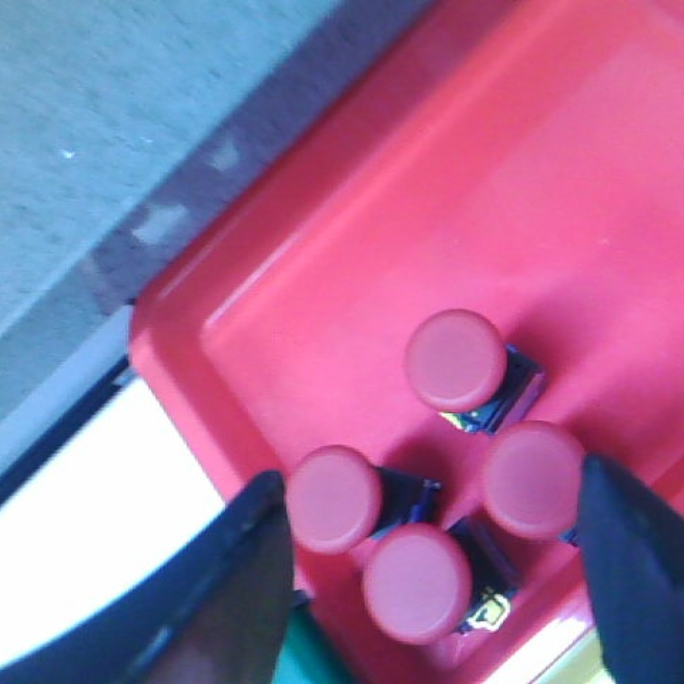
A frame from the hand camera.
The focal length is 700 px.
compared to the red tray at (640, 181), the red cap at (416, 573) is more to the left in this shot.
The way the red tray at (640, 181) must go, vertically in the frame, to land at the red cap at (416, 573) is down.
